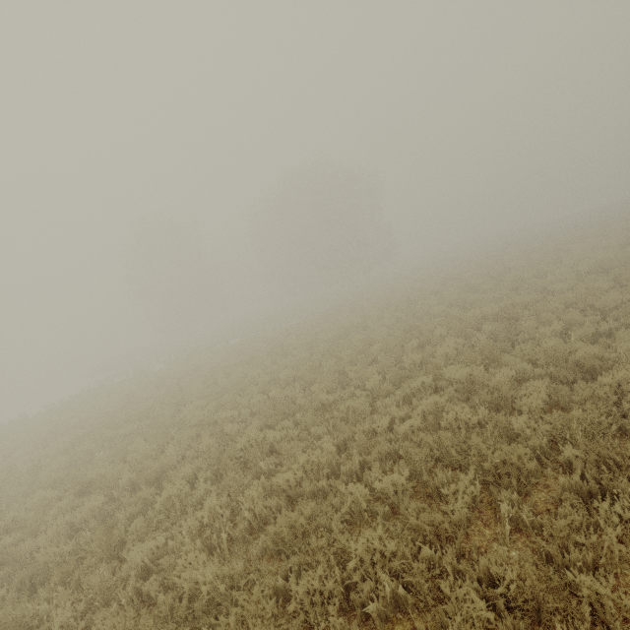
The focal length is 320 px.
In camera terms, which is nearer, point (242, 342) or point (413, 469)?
point (413, 469)

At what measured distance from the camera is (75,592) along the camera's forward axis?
4.71 m

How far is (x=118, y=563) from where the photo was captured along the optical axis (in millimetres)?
5188

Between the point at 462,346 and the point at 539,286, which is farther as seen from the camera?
the point at 539,286

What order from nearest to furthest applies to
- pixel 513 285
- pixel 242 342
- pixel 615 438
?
pixel 615 438, pixel 513 285, pixel 242 342

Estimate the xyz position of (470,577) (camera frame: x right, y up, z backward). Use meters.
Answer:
(1.64, -2.77, -3.32)

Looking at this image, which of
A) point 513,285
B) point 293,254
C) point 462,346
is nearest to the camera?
point 462,346

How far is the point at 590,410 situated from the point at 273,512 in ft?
17.0

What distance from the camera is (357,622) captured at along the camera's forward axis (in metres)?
3.34

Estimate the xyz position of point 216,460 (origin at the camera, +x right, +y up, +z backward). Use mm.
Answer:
(-2338, -3432, -7445)

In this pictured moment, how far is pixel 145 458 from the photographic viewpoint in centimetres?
855

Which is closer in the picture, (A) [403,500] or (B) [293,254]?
(A) [403,500]

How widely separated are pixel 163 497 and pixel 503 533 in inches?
226

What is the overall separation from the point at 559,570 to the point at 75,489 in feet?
33.7

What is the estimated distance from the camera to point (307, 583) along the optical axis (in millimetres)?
3623

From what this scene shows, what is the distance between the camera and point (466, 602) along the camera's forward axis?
3.16 meters

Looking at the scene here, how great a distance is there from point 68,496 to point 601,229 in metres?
33.0

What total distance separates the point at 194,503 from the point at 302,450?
7.71 ft

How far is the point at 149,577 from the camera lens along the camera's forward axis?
5.01 metres

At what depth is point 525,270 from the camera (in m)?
16.7

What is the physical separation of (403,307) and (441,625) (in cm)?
1580
